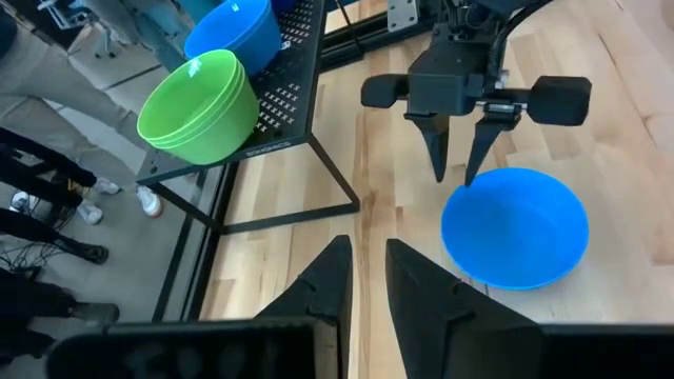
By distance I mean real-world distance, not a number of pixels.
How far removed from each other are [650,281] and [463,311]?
1.051ft

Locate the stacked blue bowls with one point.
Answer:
(237, 33)

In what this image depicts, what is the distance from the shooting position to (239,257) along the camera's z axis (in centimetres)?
47.6

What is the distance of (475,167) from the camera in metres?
0.32

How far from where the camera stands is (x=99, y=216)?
225.3 cm

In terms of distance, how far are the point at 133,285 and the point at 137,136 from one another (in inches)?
32.42

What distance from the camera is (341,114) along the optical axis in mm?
541

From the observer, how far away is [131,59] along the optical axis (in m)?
3.39

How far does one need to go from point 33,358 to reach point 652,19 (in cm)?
257.4

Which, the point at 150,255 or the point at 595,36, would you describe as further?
the point at 150,255

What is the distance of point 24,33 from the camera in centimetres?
137.8

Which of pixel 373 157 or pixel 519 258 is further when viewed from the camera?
pixel 373 157

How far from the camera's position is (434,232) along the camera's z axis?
1.236ft

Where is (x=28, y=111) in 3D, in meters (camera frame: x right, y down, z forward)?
(-1.386, -0.365, 1.503)

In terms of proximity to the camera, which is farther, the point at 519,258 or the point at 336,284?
the point at 519,258

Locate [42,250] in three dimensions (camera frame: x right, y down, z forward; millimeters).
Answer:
(-2023, 389, 2293)

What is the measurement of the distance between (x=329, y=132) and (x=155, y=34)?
2.10m

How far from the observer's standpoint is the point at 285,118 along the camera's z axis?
0.34 meters
